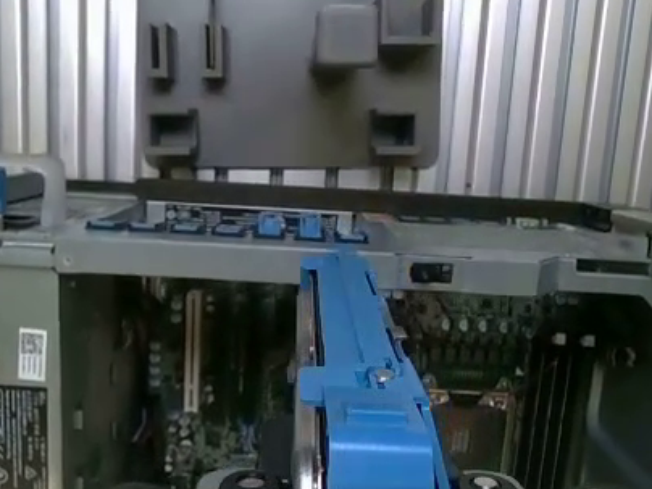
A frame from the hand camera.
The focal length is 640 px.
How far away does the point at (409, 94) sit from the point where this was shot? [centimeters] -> It's about 44.5 cm away.
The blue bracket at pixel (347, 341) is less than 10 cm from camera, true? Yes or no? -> no
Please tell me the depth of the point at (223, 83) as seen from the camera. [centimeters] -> Maybe 43.6 cm.
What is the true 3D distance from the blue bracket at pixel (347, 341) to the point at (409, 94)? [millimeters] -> 321 mm
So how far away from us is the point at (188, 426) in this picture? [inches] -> I'd say 17.9 in.
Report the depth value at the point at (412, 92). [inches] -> Close to 17.5 in.
